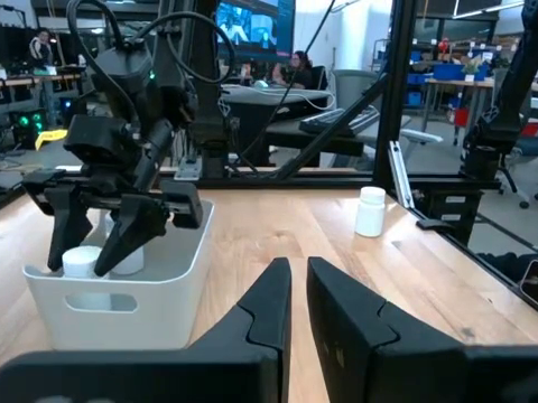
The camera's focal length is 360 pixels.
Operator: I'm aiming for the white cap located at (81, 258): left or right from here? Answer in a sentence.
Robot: It's left for the white cap located at (81, 258).
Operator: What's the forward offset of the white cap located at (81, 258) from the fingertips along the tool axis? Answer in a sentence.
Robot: The white cap located at (81, 258) is 196 mm ahead.
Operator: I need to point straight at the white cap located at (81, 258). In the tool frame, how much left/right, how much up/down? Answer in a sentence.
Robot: To line the gripper up with the white cap located at (81, 258) in its own frame, it should move 175 mm left and 102 mm down.
